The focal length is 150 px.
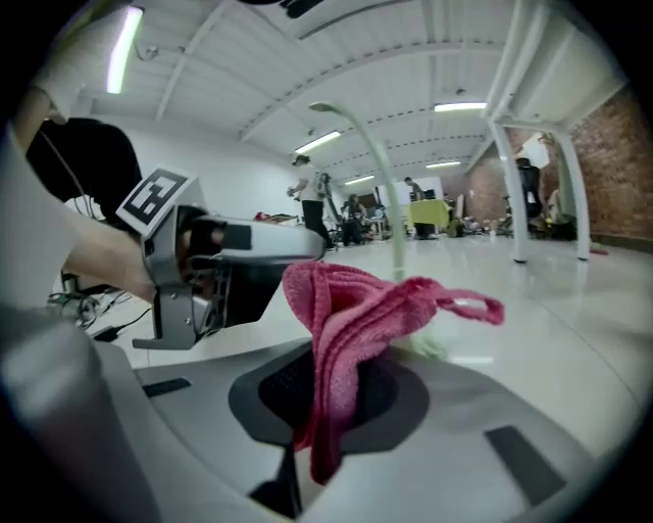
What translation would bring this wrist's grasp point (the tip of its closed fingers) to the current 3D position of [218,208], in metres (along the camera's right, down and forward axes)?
(-2.125, -1.080, 2.391)

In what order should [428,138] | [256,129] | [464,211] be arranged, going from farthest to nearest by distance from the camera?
[464,211] > [428,138] > [256,129]

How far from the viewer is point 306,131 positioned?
9.888ft

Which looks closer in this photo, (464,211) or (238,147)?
(238,147)

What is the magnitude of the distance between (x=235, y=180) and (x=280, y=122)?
1.59m

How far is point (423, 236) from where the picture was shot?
2788 millimetres

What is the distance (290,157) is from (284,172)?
65.4cm

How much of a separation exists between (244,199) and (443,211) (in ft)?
12.85

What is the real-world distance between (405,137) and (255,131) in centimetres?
384.5

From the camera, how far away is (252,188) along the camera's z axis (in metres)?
3.12

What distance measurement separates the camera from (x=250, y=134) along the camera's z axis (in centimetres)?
254.3

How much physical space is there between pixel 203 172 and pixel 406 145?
5.31 m

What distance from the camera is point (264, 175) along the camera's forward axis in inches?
133.09

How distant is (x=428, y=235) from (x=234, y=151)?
4482mm

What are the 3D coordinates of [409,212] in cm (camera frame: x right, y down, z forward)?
(149.9, -93.6, 265.9)

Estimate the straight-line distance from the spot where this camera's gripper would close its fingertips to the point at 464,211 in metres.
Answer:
7.46

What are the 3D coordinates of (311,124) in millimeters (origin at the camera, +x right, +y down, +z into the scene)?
(-418, -3121, 2783)

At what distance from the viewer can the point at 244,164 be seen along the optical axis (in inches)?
113.98

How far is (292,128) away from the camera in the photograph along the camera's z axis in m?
2.82

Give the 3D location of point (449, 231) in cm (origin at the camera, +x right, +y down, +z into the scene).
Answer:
(240.6, -63.0, 263.8)

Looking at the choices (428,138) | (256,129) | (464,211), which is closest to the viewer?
(256,129)

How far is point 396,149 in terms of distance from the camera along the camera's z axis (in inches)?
158.79

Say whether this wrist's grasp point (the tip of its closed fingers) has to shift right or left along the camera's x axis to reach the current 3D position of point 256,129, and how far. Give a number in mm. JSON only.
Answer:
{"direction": "left", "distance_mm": 1517}

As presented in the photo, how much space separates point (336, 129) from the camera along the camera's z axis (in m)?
3.05

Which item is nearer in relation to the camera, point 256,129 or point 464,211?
point 256,129
